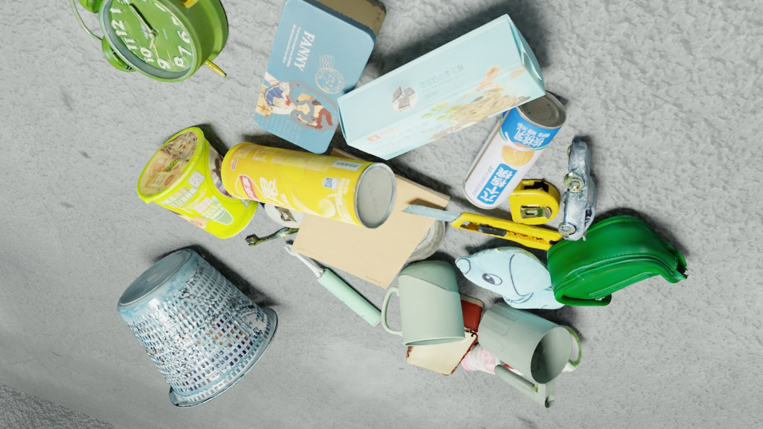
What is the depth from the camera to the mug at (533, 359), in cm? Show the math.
Edges: (479, 324), (568, 362)
Actual size parallel to the image plane ≈ 13.8 cm
Apparent size = √((568 − 479)² + (362 − 324)²) = 97 px
Focal length ≈ 550 px
Distance = focal length × actual size / apparent size = 550 × 13.8 / 97 = 78.2 cm
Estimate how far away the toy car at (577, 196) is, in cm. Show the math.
Edges: (584, 141), (573, 241)
Actual size parallel to the image plane ≈ 10.5 cm
Apparent size = √((584 − 573)² + (241 − 141)²) = 101 px
Distance = focal length × actual size / apparent size = 550 × 10.5 / 101 = 57.2 cm
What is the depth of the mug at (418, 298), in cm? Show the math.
Edges: (423, 261), (423, 345)
Actual size parallel to the image plane ≈ 11.7 cm
Apparent size = 345 − 261 = 84 px
Distance = focal length × actual size / apparent size = 550 × 11.7 / 84 = 76.6 cm
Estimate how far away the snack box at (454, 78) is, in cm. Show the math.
Edges: (346, 143), (532, 51)
Actual size parallel to the image plane ≈ 18.7 cm
Apparent size = √((532 − 346)² + (143 − 51)²) = 208 px
Distance = focal length × actual size / apparent size = 550 × 18.7 / 208 = 49.4 cm
